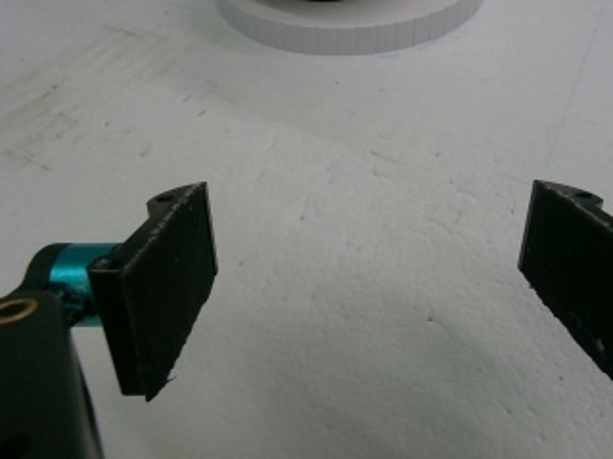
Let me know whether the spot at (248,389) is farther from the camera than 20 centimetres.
No.
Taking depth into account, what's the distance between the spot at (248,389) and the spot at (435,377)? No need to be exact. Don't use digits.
Five centimetres.
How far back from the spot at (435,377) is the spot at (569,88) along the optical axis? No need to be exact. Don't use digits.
Seven centimetres.
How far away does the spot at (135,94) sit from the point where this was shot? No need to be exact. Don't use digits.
Twenty-one centimetres.
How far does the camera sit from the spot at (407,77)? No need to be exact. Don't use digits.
Twenty centimetres.
